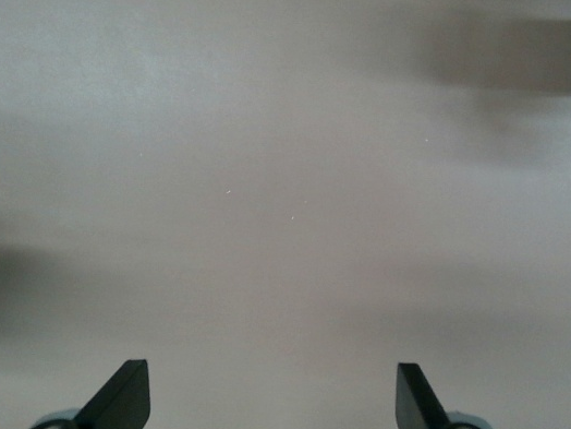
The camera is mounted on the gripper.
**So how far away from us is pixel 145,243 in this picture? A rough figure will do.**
That's 24 inches.

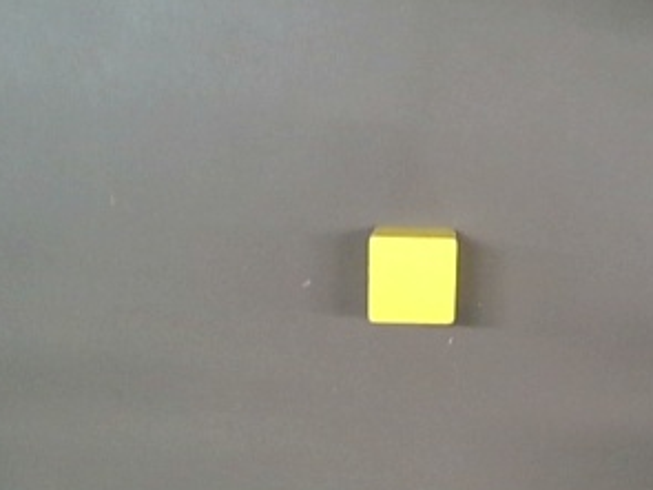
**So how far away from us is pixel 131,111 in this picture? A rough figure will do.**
That's 22 inches.

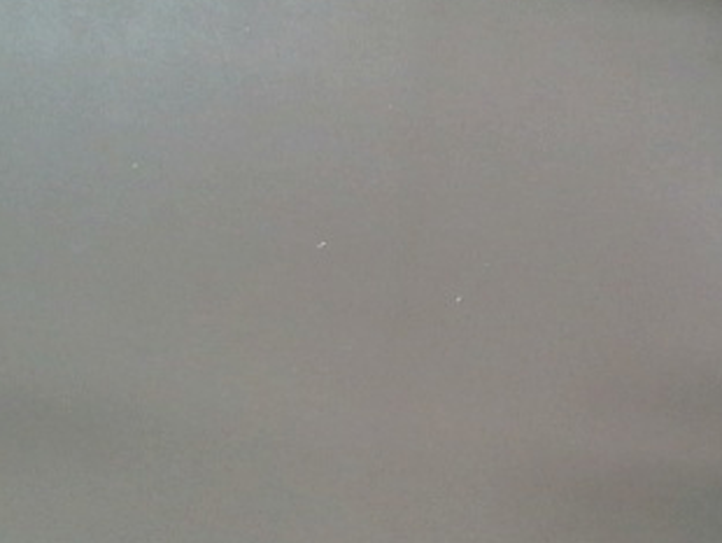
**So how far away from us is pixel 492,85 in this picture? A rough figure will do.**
That's 23 inches.

